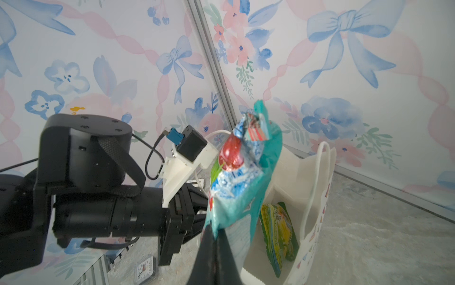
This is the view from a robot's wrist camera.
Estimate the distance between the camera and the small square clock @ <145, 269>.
Roughly 47.8 centimeters
